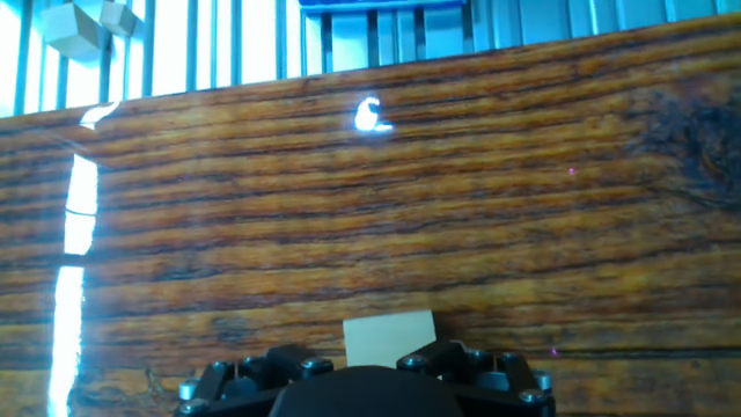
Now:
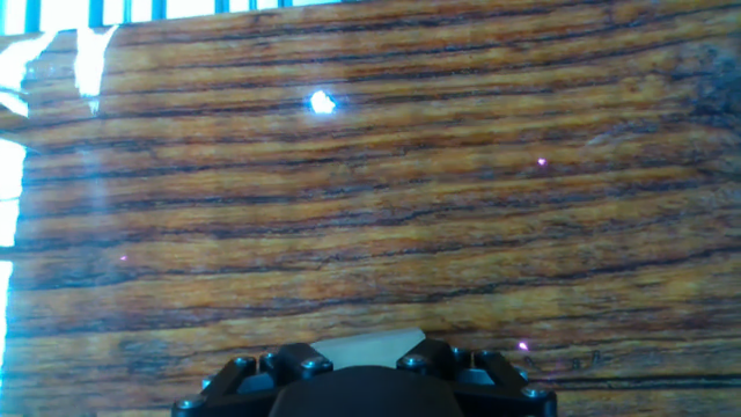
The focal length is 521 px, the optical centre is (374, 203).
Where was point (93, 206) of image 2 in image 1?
[191, 221]
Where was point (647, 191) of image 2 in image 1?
[605, 205]
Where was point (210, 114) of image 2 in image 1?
[273, 153]
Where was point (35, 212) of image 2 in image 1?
[151, 226]
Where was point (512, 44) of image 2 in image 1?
[498, 95]
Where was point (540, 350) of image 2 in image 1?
[520, 327]
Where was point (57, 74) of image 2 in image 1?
[165, 127]
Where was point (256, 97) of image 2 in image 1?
[306, 140]
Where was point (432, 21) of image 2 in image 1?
[437, 79]
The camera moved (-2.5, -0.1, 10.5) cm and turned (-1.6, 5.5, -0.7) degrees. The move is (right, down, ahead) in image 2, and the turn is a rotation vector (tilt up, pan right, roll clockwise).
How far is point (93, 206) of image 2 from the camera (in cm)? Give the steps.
Match in image 1: (191, 221)
Lens distortion: small
With the camera's turn undone = (191, 221) rotated by (1.6, -5.5, 0.7) degrees = (133, 204)
Parallax in x = 133 - 93 = 40 px
Pixels from centre = 133 - 374 = -241 px
Depth = (focal length * move right - pixels from centre * move ahead) / parallax = (521 * (-2.5) - (-241) * 10.5) / 40 = (-1302.5 - (-2530.5)) / 40 = 1228 / 40 = 30.7 cm
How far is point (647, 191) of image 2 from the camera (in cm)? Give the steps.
Match in image 1: (605, 205)
Lens distortion: small
With the camera's turn undone = (605, 205) rotated by (1.6, -5.5, 0.7) degrees = (548, 193)
Parallax in x = 548 - 647 = -99 px
Pixels from centre = 548 - 374 = 174 px
Depth = (focal length * move right - pixels from centre * move ahead) / parallax = (521 * (-2.5) - 174 * 10.5) / (-99) = (-1302.5 - 1827) / (-99) = -3129.5 / (-99) = 31.6 cm
